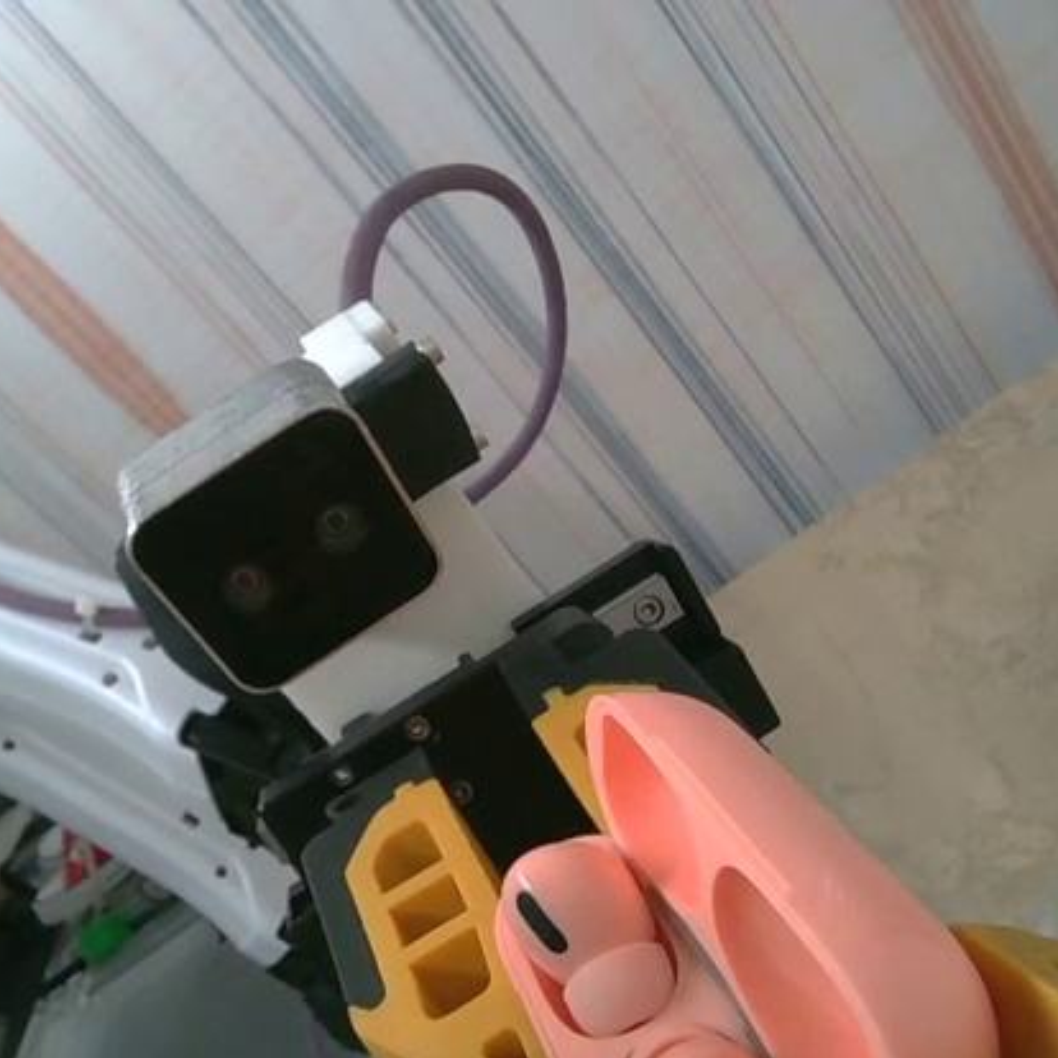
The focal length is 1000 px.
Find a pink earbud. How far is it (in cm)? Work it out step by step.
Position in the image: (581, 926)
Endpoints: (543, 847), (640, 1022)
Span in the image = √((640 − 543)² + (1022 − 847)²) = 200 px
Actual span ≈ 2.0 cm
Distance from the camera = focal length × actual span ÷ span in the image = 1000 × 2.0 ÷ 200 = 10.0 cm
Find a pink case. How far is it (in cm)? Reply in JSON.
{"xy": [859, 995], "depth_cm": 7.3}
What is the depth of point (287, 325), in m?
0.670
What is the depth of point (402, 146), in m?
0.619
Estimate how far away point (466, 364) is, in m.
0.680
